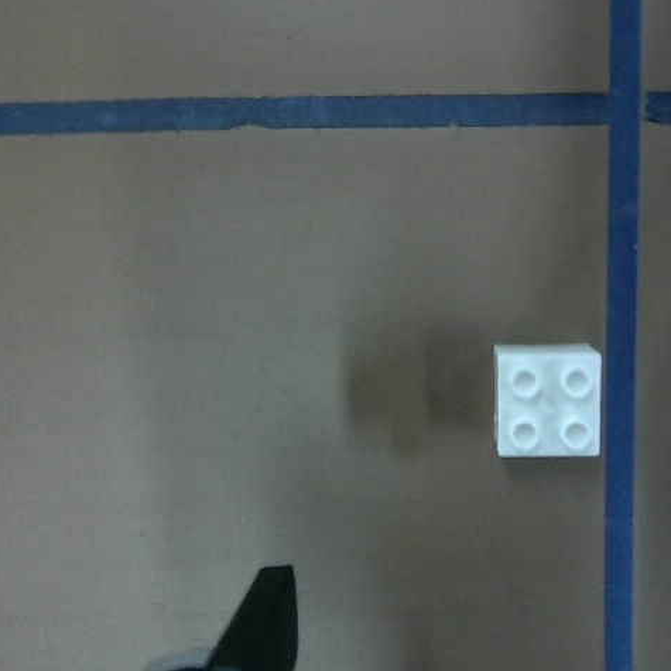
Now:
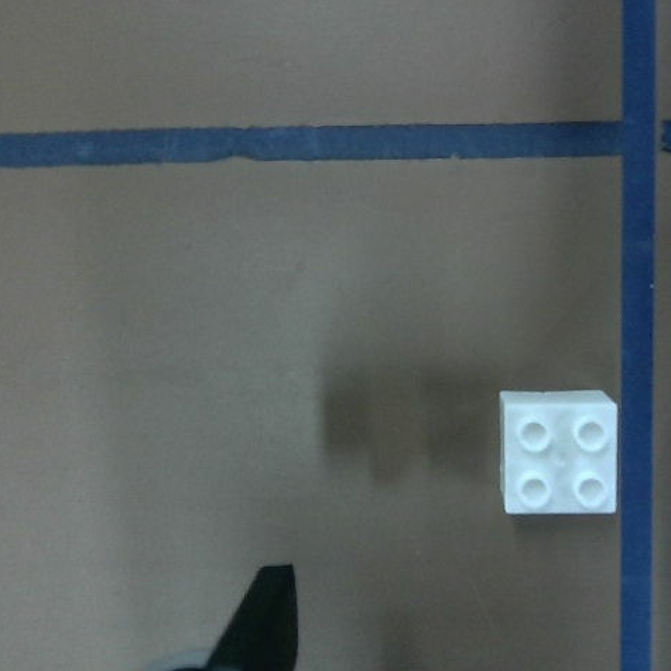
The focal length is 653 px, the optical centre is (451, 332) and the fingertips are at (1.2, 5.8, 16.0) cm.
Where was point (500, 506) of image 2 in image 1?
[494, 450]
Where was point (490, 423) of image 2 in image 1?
[486, 375]
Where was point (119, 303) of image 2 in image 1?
[142, 261]
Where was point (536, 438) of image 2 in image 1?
[526, 386]
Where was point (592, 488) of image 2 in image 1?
[577, 431]
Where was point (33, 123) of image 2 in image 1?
[60, 92]
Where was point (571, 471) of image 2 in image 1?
[558, 416]
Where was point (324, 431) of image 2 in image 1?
[332, 383]
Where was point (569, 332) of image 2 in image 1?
[559, 290]
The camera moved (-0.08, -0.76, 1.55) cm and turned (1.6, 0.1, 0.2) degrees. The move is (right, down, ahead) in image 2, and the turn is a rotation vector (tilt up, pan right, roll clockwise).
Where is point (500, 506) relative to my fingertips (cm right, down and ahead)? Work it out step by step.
Same point in image 1: (494, 450)
Lens distortion: small
Corrected for the turn = (494, 450) rotated by (-1.6, -0.1, -0.2) degrees = (494, 469)
Parallax in y = 469 - 506 = -37 px
Pixels from centre = 469 - 332 = 137 px
Depth = (focal length × move down - pixels from centre × move ahead) / parallax = (653 × (-0.76) - 137 × 1.55) / (-37) = (-496.28 - 212.35) / (-37) = -708.63 / (-37) = 19.2 cm
Right of the camera = (x - centre x) × depth / focal length = (500 - 451) × 19.2 / 653 = 1.4 cm
Down from the camera = (y - centre y) × depth / focal length = (506 - 332) × 19.2 / 653 = 5.1 cm
From the fingertips = (right, down, depth) - fingertips = (1.4, 5.1, 19.2) - (1.2, 5.8, 16.0) = (0.2, -0.7, 3.2) cm
Is that point where the fingertips would close? no
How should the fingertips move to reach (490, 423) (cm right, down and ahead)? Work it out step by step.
Same point in image 1: (486, 375)
Lens distortion: small
Corrected for the turn = (486, 375) rotated by (-1.6, -0.1, -0.2) degrees = (485, 393)
Parallax in y = 393 - 423 = -30 px
Pixels from centre = 393 - 332 = 61 px
Depth = (focal length × move down - pixels from centre × move ahead) / parallax = (653 × (-0.76) - 61 × 1.55) / (-30) = (-496.28 - 94.55) / (-30) = -590.83 / (-30) = 19.7 cm
Right of the camera = (x - centre x) × depth / focal length = (490 - 451) × 19.7 / 653 = 1.2 cm
Down from the camera = (y - centre y) × depth / focal length = (423 - 332) × 19.7 / 653 = 2.7 cm
From the fingertips = (right, down, depth) - fingertips = (1.2, 2.7, 19.7) - (1.2, 5.8, 16.0) = (0.0, -3.1, 3.7) cm
Is that point where the fingertips would close? no
